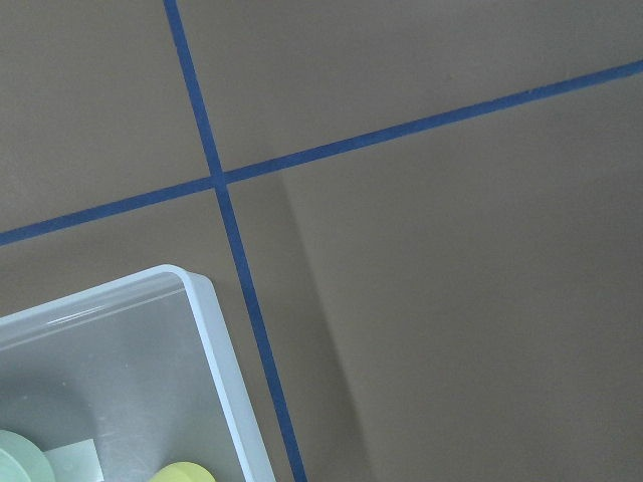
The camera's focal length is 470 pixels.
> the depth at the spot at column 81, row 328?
The z-distance from the camera to the spot at column 81, row 328 is 37.0 centimetres.
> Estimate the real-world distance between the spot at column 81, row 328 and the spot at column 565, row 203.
A straight line from the spot at column 81, row 328 to the spot at column 565, row 203 would be 40.5 centimetres long.
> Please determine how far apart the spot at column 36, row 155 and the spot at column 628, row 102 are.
The segment joining the spot at column 36, row 155 and the spot at column 628, row 102 has a length of 48.8 centimetres.
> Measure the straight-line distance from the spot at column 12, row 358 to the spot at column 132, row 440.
The vector from the spot at column 12, row 358 to the spot at column 132, row 440 has a length of 11.4 centimetres.
